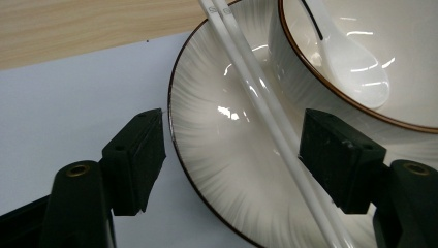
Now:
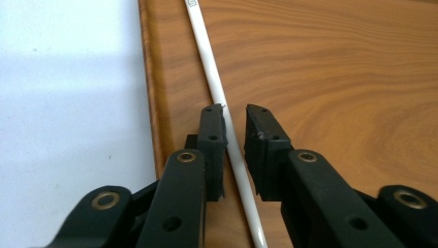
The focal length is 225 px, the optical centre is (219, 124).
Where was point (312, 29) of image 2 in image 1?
out of view
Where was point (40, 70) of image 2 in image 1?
out of view
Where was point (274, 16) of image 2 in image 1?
out of view
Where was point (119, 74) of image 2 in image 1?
out of view
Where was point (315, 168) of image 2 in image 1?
on the gripper
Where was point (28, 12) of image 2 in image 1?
out of view
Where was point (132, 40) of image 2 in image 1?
out of view
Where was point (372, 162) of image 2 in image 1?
out of view
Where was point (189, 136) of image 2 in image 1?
on the gripper
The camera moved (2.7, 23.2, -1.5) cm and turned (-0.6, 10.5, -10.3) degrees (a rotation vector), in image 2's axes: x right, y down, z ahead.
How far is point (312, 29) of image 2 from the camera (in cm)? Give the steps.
Same point in image 1: out of view, so can't triangulate
Depth by eye ≈ 15.4 cm
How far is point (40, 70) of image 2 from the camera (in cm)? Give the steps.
Same point in image 1: out of view, so can't triangulate
Depth by eye ≈ 9.9 cm
